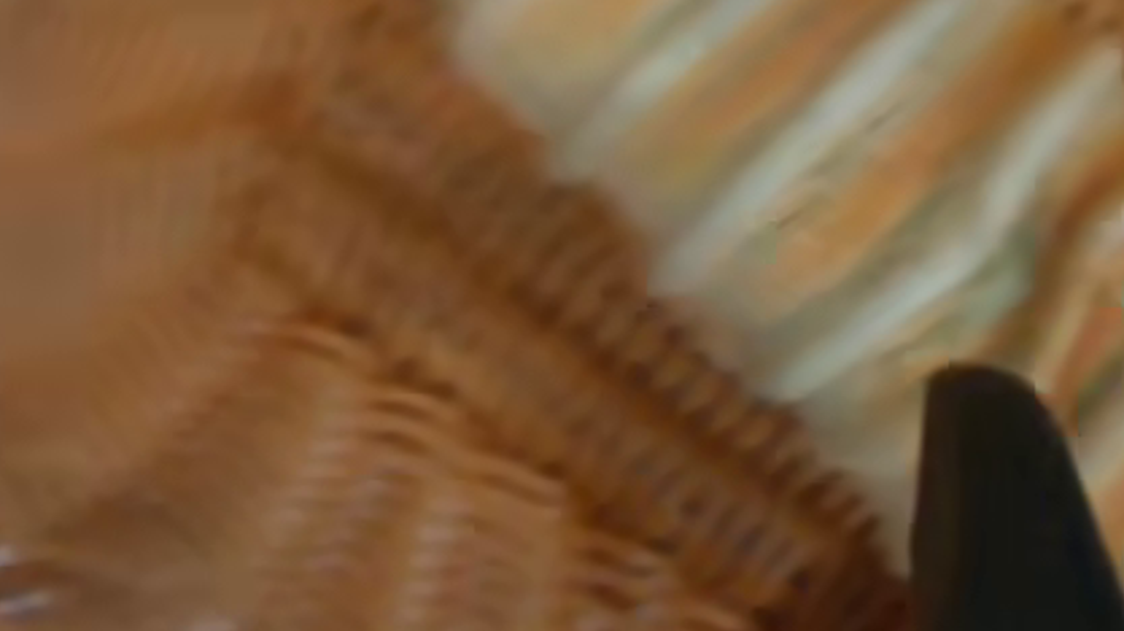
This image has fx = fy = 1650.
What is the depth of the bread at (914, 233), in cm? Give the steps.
Physical size ≈ 6.6 cm
Opposite edges: (750, 383), (1116, 51)
Size in the image = √((1116 - 750)² + (383 - 51)²) = 494 px
Distance = focal length · physical size / size in the image = 1650 · 6.6 / 494 = 22.0 cm
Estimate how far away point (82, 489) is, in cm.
20.2
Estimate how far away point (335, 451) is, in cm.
23.7
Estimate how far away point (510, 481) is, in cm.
25.4
